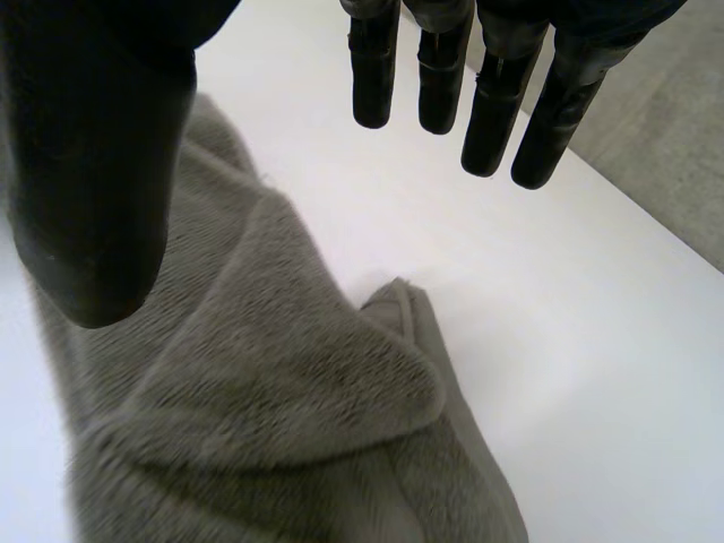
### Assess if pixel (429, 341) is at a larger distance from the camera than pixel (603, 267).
no

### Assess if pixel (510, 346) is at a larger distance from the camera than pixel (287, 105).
no

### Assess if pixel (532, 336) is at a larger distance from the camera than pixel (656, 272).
no

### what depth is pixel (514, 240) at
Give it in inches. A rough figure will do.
20 inches

